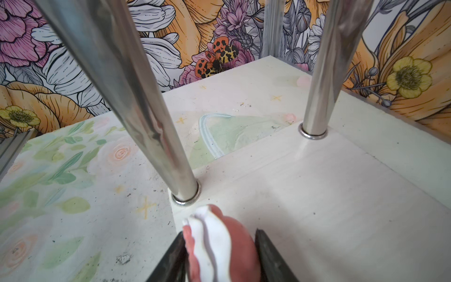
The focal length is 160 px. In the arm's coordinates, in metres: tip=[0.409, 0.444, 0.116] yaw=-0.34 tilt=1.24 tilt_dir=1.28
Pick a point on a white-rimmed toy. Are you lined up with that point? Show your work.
White-rimmed toy: at (205, 234)
Going straight down, the gripper lands at: (219, 239)
Offset right in the picture ≈ -0.004 m
Offset up in the picture ≈ -0.004 m
Picture right, in the arm's axes = (cos(yaw), sin(yaw)) = (cos(-0.34), sin(-0.34)) = (0.943, -0.333)
Picture up, in the arm's axes = (-sin(yaw), cos(yaw)) = (0.333, 0.943)
Move = offset right · picture right + offset up · picture up = -0.004 · (0.943, -0.333) + (-0.004) · (0.333, 0.943) = (-0.005, -0.002) m
Goal = tip + move = (0.409, 0.444) + (-0.005, -0.002) = (0.404, 0.442) m
Length of the move = √((-0.005)² + (-0.002)²) = 0.005 m
Lined up (within 0.02 m)? 0.005 < 0.02, so yes
